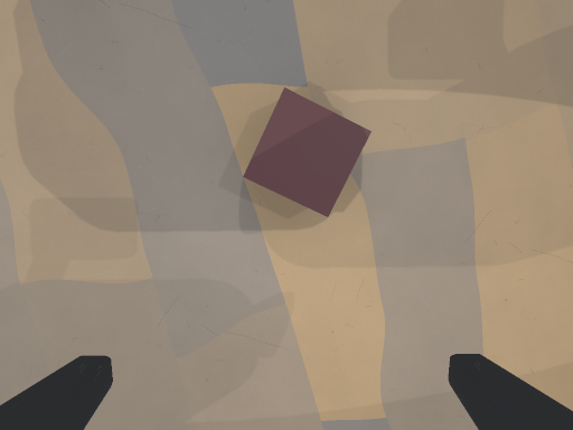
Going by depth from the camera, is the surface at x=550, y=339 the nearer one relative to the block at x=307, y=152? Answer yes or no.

No.

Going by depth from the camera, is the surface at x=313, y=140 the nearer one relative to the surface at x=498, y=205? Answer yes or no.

Yes.

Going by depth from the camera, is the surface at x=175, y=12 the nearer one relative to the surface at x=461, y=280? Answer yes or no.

Yes.

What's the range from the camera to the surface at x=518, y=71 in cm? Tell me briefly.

The surface at x=518, y=71 has a depth from the camera of 18.8 cm.

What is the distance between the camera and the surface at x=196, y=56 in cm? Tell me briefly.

The surface at x=196, y=56 has a depth from the camera of 18.2 cm.

